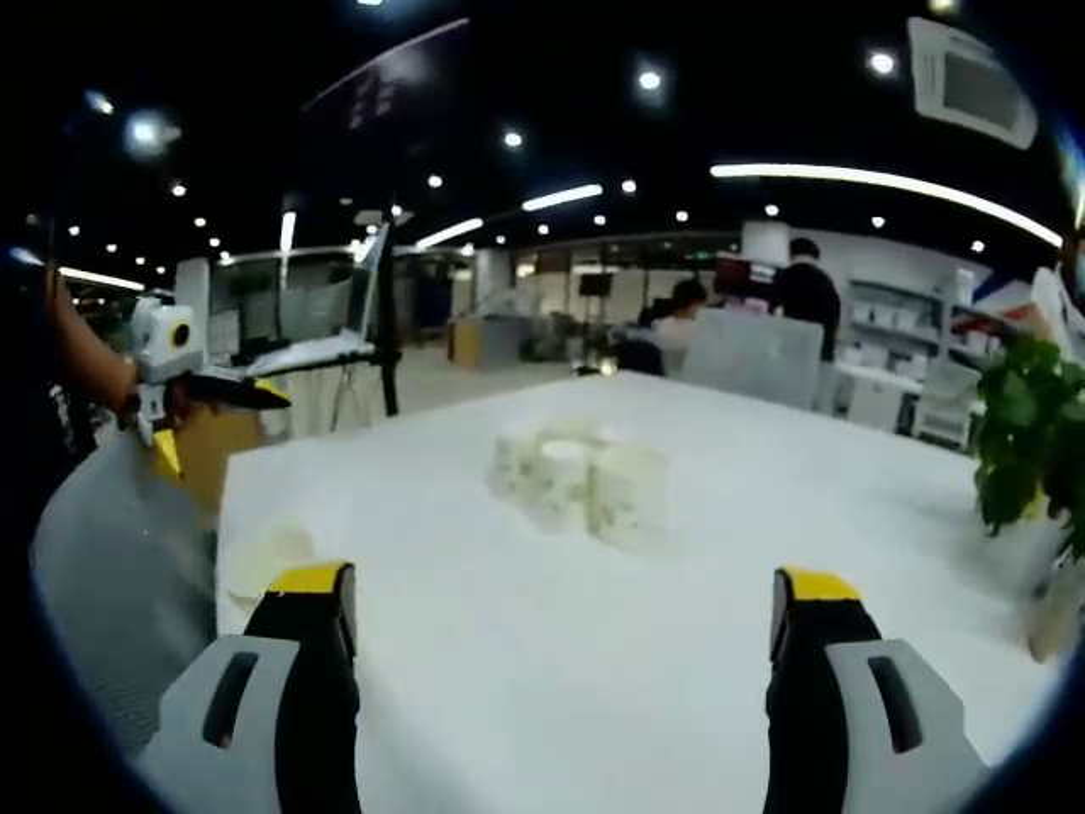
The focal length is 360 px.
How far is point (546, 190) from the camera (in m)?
4.279
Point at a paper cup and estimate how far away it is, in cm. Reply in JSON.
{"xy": [563, 465], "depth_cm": 33.6}
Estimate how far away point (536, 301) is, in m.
5.585
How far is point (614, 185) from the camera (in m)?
3.951
